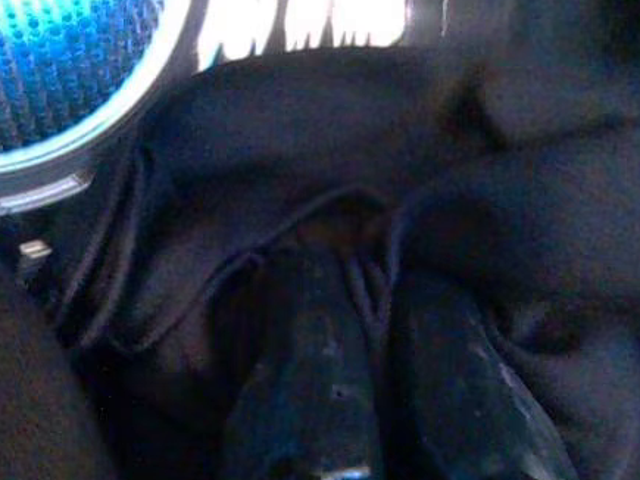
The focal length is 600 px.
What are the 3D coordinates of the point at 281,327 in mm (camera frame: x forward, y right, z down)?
(68, -4, 10)

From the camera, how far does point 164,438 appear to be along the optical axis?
91mm

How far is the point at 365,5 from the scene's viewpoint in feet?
1.502

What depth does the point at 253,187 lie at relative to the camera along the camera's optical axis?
102 mm

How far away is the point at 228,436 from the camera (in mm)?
61

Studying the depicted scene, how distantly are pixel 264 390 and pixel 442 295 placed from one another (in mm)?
25

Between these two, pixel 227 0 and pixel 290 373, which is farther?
pixel 227 0

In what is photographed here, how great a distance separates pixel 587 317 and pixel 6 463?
7.6 cm

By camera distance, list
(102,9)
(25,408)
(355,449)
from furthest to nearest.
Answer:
(102,9), (25,408), (355,449)

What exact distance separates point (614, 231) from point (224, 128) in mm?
64

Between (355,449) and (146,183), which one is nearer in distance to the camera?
(355,449)

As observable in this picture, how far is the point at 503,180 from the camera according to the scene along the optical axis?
72 mm

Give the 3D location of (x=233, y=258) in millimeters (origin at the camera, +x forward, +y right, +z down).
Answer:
(93, -14, 3)

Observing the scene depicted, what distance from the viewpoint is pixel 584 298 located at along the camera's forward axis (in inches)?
2.88

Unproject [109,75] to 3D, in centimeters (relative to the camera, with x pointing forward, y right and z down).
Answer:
(43.5, -15.6, -12.1)

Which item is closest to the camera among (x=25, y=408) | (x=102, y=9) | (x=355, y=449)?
(x=355, y=449)

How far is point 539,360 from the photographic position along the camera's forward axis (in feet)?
0.239

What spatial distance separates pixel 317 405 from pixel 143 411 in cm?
4.8

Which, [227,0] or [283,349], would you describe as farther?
[227,0]

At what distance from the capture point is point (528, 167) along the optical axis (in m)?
0.070

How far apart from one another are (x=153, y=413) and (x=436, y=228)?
54 millimetres

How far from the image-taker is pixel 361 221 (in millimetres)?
90

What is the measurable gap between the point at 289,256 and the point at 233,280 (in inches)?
0.57
